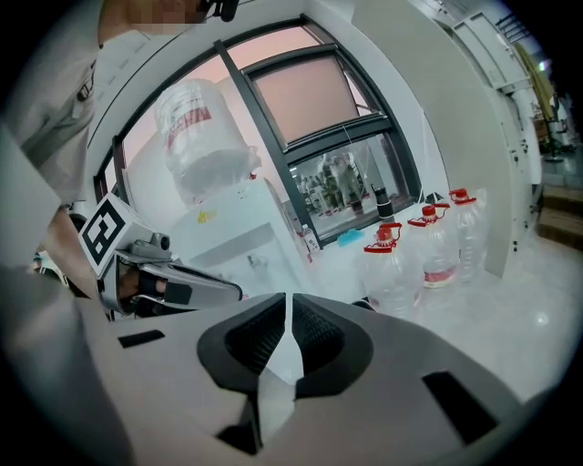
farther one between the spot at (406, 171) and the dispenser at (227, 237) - The spot at (406, 171)
